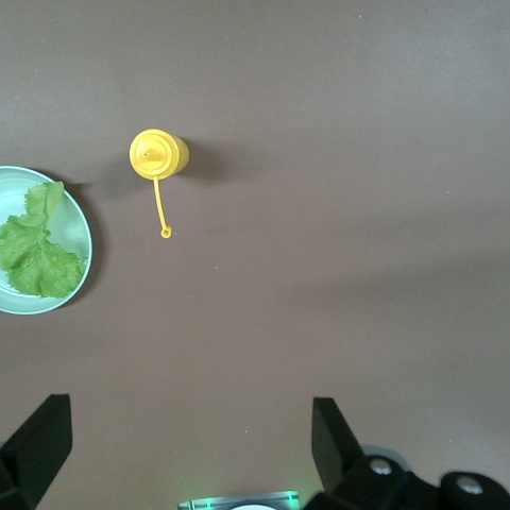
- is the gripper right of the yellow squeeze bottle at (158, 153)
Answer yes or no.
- Yes.
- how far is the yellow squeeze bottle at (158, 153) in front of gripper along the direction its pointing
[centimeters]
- 23.5 cm.
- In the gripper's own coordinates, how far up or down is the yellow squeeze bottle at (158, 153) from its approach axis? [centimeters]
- Up 12.9 cm.
